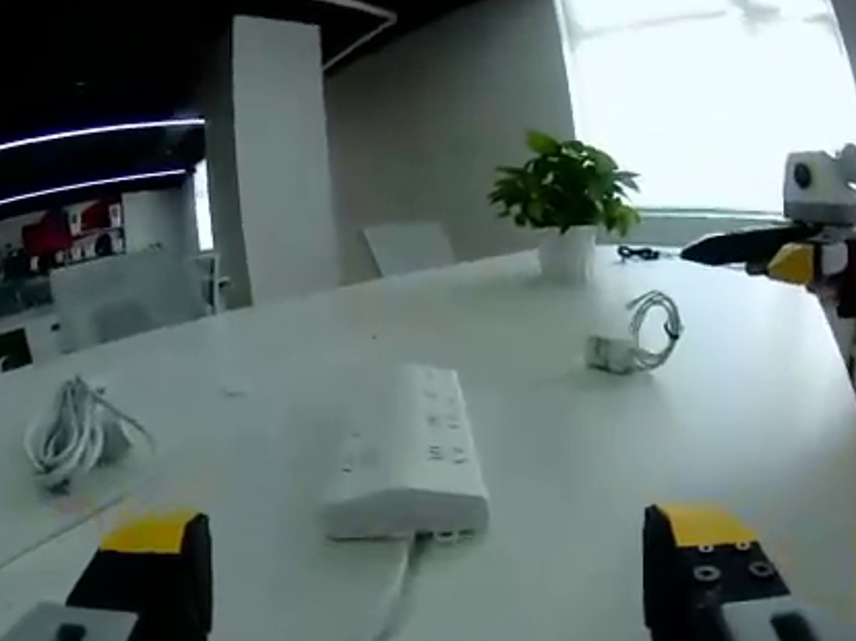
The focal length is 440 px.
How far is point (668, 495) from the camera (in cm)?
22.4
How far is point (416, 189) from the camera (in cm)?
364.1
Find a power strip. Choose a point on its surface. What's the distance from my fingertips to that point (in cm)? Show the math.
Where the fingertips would meet: pixel (411, 484), depth ≈ 12.4 cm
Power strip: pixel (408, 451), depth ≈ 25.9 cm
Forward = object depth - fingertip depth = 25.9 - 12.4 = 13.5 cm
Right of the fingertips ≈ -0.5 cm
Down from the fingertips ≈ 3.3 cm
Straight-line distance = √(forward² + right² + down²) = √(13.5² + (-0.5)² + 3.3²) = 13.9 cm
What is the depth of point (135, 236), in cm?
461.1
